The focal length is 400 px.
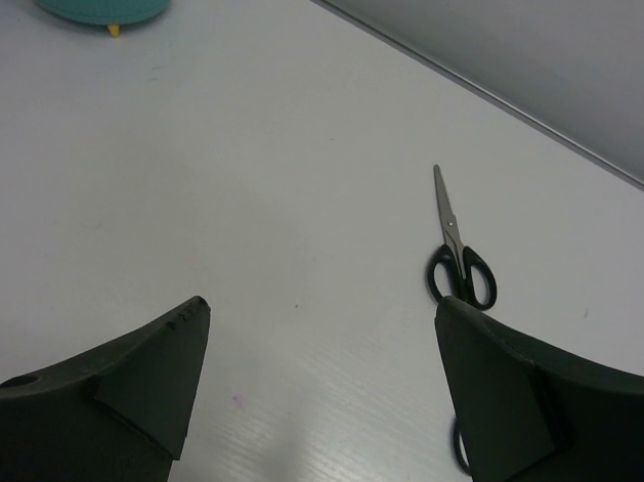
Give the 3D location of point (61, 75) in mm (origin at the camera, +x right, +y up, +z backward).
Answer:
(-234, 149, -362)

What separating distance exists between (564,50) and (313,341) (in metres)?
0.459

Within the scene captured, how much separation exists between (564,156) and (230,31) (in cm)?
41.4

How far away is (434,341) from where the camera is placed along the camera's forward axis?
32.3 centimetres

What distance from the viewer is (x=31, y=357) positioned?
0.836ft

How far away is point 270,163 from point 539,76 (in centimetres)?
37.8

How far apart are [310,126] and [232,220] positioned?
13.5 cm

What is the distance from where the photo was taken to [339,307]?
1.045 ft

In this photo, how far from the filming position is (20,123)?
0.331 metres

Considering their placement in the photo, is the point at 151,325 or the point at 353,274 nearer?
the point at 151,325

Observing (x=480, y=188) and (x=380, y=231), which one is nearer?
(x=380, y=231)

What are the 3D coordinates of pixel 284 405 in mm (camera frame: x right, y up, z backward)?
(-26, -113, -275)

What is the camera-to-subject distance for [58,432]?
0.213 ft

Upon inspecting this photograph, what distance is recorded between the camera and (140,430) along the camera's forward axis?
9.2cm

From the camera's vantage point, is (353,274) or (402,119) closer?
(353,274)

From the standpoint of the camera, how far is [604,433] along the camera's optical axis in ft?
0.192

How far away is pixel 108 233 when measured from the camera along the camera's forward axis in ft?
0.996

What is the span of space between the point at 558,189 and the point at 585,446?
45.1cm

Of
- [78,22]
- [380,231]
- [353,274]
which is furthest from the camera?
[78,22]

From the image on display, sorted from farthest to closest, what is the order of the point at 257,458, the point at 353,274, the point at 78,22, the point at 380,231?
1. the point at 78,22
2. the point at 380,231
3. the point at 353,274
4. the point at 257,458

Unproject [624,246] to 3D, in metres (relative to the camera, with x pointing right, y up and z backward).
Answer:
(0.328, -0.006, -0.427)

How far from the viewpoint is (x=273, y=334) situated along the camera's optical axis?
297 millimetres

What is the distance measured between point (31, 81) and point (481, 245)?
0.432 m
